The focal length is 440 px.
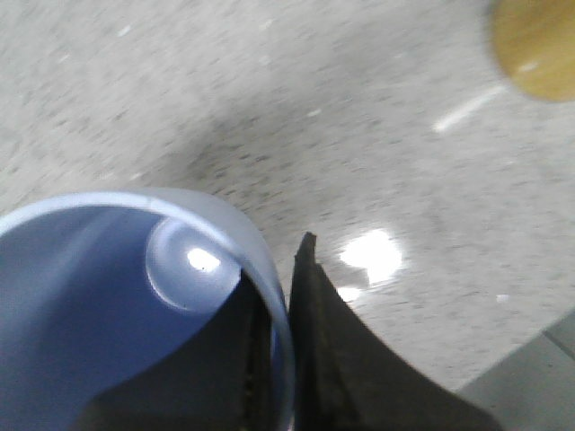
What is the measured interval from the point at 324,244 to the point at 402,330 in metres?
0.063

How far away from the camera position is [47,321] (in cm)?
13.4

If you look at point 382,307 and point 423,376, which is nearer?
point 423,376

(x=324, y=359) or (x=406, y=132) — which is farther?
(x=406, y=132)

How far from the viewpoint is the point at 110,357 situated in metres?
0.150

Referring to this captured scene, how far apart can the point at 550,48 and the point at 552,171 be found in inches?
2.97

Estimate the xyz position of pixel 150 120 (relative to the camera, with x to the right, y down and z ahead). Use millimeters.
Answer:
(-78, -43, 251)

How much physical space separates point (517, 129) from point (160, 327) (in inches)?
8.34

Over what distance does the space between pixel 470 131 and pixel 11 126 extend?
259 mm

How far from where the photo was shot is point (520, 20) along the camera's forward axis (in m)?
0.212

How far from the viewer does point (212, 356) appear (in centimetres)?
7.3

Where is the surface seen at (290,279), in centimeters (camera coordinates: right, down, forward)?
(0.1, 4.7, 24.4)

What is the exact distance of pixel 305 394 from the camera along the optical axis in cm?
8.0

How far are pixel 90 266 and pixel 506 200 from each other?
21.2 cm

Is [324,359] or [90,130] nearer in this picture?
[324,359]

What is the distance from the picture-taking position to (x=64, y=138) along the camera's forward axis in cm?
25.1

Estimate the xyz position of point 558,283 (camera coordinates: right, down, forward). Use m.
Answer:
(0.148, 0.048, 0.244)

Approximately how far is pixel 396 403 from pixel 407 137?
203mm

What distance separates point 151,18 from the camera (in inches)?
10.01

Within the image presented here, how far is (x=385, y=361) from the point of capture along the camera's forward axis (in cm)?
7.5

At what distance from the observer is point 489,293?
244 millimetres
